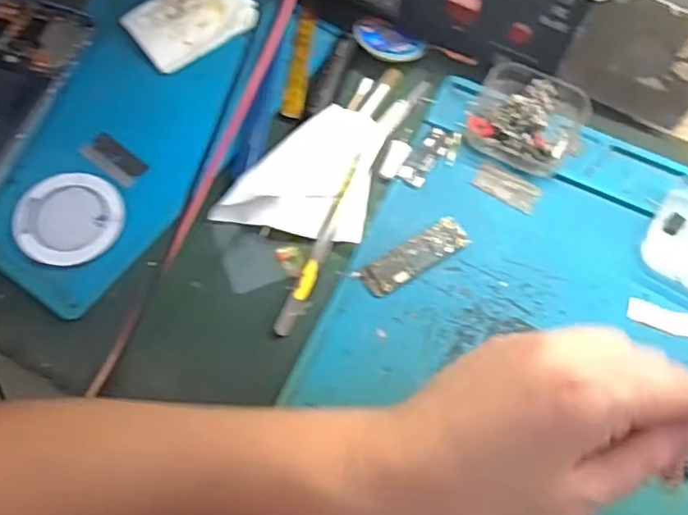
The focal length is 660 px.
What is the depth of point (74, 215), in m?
0.36
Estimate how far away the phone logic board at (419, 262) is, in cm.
36.4
